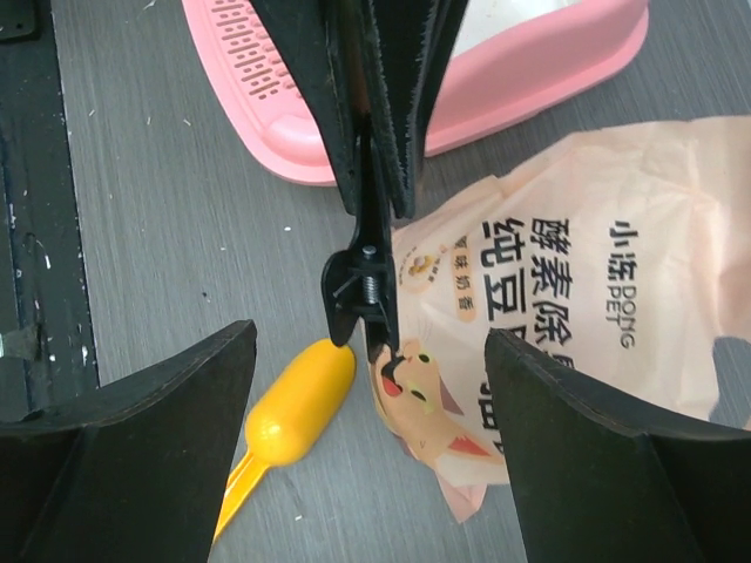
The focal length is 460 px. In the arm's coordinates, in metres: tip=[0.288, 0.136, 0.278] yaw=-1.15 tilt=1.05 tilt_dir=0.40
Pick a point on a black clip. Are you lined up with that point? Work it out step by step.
Black clip: pixel (358, 282)
Spot straight below the gripper: (367, 340)
Error right in the picture ≈ -0.004 m
Error up in the picture ≈ 0.017 m
Picture right, in the arm's axes = (cos(yaw), sin(yaw)) = (cos(-1.15), sin(-1.15)) = (0.408, -0.913)
Picture up, in the arm's axes = (-sin(yaw), cos(yaw)) = (0.913, 0.408)
Move = error right * picture right + error up * picture up = -0.004 * (0.408, -0.913) + 0.017 * (0.913, 0.408) = (0.014, 0.011) m
New position = tip + move = (0.288, 0.136) + (0.014, 0.011) = (0.302, 0.147) m
Length of the move = sqrt(0.014^2 + 0.011^2) = 0.018 m
Lined up (within 0.02 m)? 0.018 < 0.02, so yes
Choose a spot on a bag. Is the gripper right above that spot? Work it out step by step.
Bag: pixel (606, 251)
Spot straight below the gripper: (367, 340)
Error right in the picture ≈ 0.132 m
Error up in the picture ≈ 0.053 m
Picture right, in the arm's axes = (cos(yaw), sin(yaw)) = (cos(-1.15), sin(-1.15)) = (0.408, -0.913)
Picture up, in the arm's axes = (-sin(yaw), cos(yaw)) = (0.913, 0.408)
Move = error right * picture right + error up * picture up = 0.132 * (0.408, -0.913) + 0.053 * (0.913, 0.408) = (0.102, -0.099) m
New position = tip + move = (0.288, 0.136) + (0.102, -0.099) = (0.390, 0.037) m
Length of the move = sqrt(0.102^2 + (-0.099)^2) = 0.142 m
Lined up (within 0.02 m)? 0.142 >= 0.02, so no
